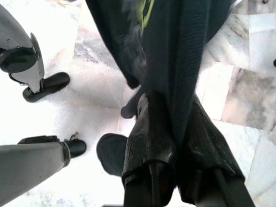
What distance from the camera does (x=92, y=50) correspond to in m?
0.79

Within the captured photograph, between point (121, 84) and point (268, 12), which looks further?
point (268, 12)

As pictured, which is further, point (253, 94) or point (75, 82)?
point (253, 94)

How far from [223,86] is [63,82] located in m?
0.77

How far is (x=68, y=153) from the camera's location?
412mm

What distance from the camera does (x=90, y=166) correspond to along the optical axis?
68.6 cm

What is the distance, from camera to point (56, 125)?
69.6 centimetres

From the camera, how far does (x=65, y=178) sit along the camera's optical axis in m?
0.67

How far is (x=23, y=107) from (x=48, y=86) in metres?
0.14

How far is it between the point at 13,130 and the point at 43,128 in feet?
0.37

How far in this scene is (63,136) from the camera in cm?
69.3

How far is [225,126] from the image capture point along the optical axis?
2.746ft

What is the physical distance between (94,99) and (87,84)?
7.7cm

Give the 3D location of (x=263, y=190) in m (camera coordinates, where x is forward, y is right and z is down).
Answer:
(0.811, 0.597, 0.422)

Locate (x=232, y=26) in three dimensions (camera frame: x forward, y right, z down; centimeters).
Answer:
(97.5, 54.5, -42.7)

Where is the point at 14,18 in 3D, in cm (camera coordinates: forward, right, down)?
(32.6, -23.2, -15.7)

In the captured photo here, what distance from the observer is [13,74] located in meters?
0.42

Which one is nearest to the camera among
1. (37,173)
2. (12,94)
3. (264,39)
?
(37,173)

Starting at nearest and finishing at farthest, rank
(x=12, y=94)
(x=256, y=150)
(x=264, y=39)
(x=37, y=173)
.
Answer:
(x=37, y=173)
(x=12, y=94)
(x=256, y=150)
(x=264, y=39)

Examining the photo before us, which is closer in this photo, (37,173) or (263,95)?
(37,173)

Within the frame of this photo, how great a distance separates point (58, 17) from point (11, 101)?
0.43 meters

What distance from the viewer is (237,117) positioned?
2.818 feet

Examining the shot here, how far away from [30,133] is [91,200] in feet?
1.17
